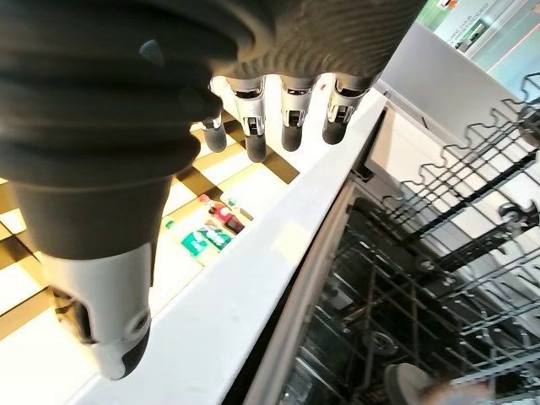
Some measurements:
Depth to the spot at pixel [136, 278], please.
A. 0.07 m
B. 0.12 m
A. 0.07 m
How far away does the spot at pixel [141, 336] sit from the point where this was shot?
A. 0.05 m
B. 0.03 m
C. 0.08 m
C. 0.08 m
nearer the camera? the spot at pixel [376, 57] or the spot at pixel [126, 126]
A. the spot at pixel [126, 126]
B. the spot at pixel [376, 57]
A. the spot at pixel [126, 126]
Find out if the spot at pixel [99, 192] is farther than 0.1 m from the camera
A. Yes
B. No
B. No
